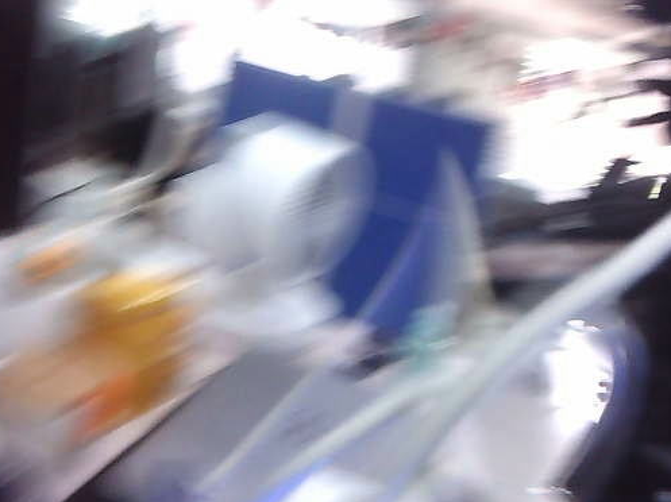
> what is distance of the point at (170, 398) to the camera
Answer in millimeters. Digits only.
655
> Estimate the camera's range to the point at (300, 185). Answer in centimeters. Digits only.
73.9
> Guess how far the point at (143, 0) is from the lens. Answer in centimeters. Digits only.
384.3
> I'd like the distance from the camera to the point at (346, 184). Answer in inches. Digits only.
33.0
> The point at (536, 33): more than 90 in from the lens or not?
Yes
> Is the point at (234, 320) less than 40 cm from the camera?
No
